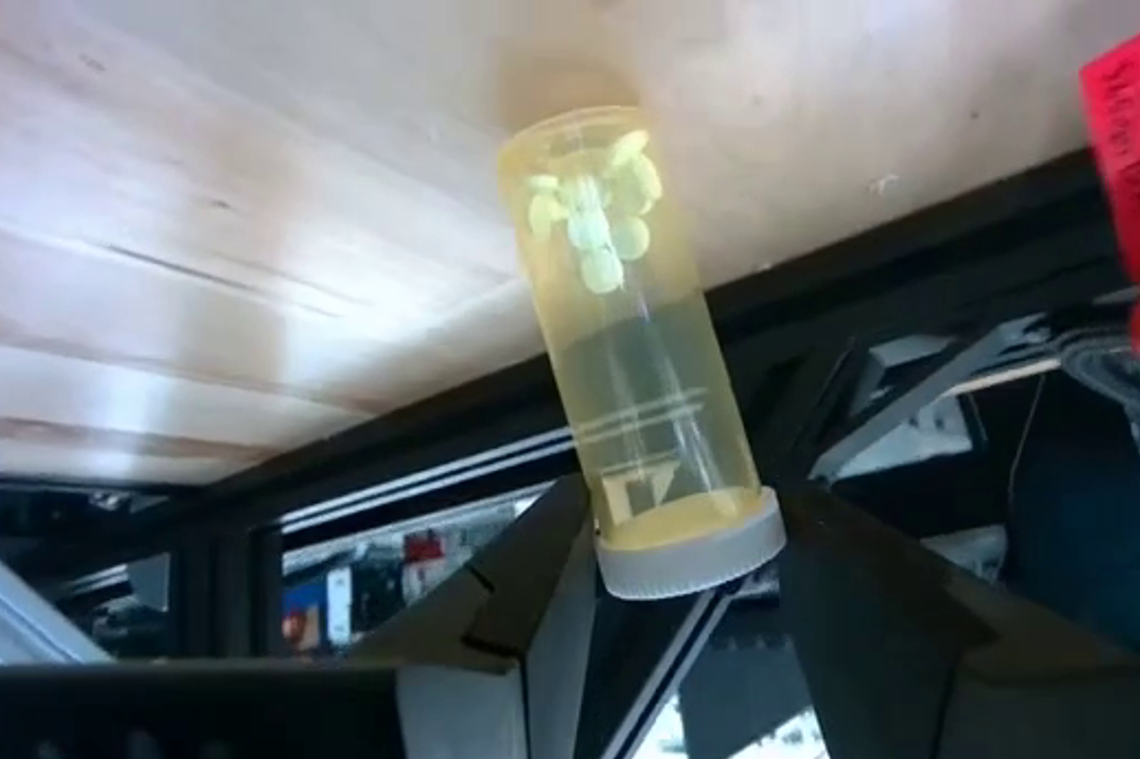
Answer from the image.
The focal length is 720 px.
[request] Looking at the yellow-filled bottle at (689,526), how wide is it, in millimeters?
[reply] Roughly 24 millimeters.
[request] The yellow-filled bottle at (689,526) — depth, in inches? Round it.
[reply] 4 inches from the camera.
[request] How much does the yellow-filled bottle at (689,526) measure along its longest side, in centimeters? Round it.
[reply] I'd say 7 centimeters.
